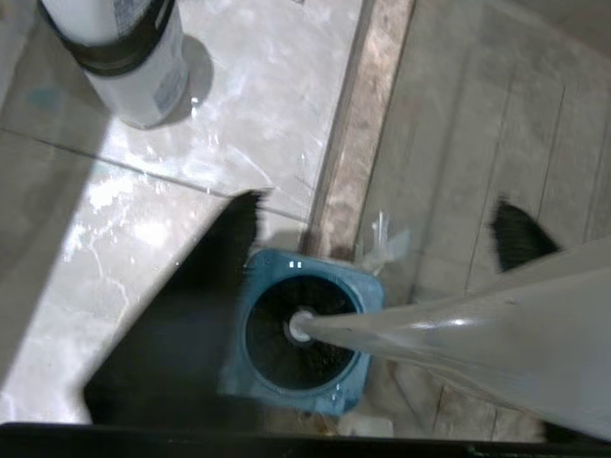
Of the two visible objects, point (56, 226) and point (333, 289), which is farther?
point (56, 226)

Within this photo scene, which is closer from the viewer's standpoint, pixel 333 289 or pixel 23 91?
pixel 333 289

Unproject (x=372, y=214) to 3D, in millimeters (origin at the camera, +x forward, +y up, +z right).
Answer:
(451, 16, 74)

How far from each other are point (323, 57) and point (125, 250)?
1.006 feet

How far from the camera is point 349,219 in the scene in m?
0.43

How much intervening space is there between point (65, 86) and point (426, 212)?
1.317 ft

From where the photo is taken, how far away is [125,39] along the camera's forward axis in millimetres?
279

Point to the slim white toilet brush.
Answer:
[501, 343]

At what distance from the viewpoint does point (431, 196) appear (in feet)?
1.58

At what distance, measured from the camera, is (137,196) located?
42.5 centimetres

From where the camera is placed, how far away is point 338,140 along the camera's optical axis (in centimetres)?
45.0

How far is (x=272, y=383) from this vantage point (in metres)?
0.27

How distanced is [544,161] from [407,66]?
22.8 centimetres

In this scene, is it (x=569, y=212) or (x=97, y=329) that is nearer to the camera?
(x=97, y=329)

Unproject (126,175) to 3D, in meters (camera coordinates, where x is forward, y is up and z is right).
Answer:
(0.425, 0.054, -0.178)

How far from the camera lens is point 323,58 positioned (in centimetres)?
48.4

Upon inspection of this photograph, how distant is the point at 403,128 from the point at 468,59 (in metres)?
0.14

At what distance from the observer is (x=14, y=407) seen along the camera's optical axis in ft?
1.25
